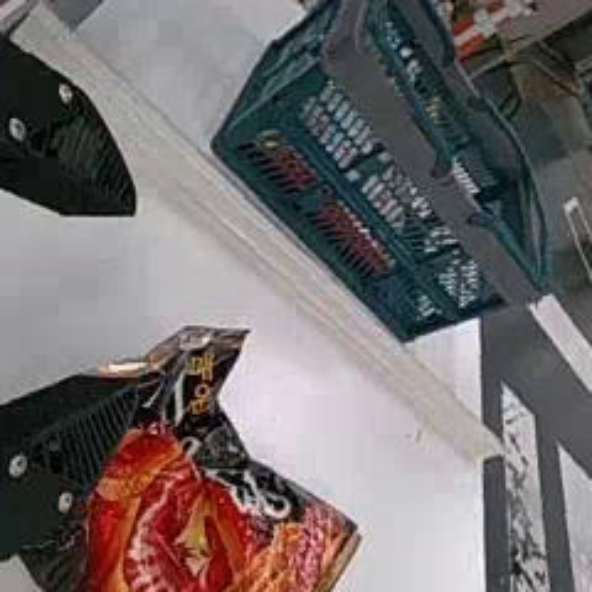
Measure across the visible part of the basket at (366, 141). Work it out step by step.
True size ≈ 34.2 cm
Opposite edges: (281, 39), (536, 294)
Size in the image = √((536 − 281)² + (294 − 39)²) = 361 px
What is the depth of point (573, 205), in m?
6.236
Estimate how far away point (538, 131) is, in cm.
620.6
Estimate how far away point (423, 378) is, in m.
0.527
